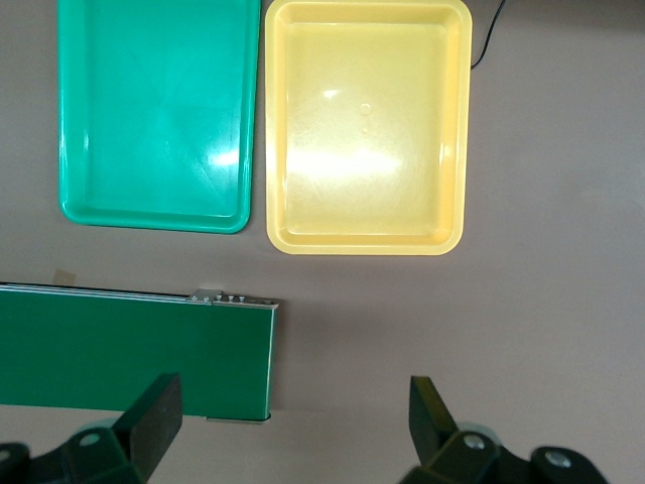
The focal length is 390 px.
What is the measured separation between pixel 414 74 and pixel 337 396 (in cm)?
47.2

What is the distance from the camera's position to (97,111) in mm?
526

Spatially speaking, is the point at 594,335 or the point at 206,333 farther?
the point at 594,335

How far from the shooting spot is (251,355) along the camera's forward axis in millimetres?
498

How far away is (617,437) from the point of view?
0.594 m

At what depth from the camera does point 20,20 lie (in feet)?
1.682

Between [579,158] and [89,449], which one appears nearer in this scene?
[89,449]

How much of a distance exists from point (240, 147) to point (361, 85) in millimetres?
186

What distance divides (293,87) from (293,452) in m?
0.530

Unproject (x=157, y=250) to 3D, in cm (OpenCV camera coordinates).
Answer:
(-23.6, 1.0, 54.8)

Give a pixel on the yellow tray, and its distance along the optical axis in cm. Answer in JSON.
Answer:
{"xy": [368, 237], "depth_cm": 54.8}

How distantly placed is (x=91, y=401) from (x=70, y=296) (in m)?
0.139

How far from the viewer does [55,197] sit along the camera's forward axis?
0.537m

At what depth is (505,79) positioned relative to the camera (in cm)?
53.5

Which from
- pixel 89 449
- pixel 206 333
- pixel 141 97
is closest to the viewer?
pixel 89 449

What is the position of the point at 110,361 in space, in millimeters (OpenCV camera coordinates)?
(-273, 150, 491)

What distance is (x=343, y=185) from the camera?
544mm

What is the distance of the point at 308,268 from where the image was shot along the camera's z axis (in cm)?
55.6
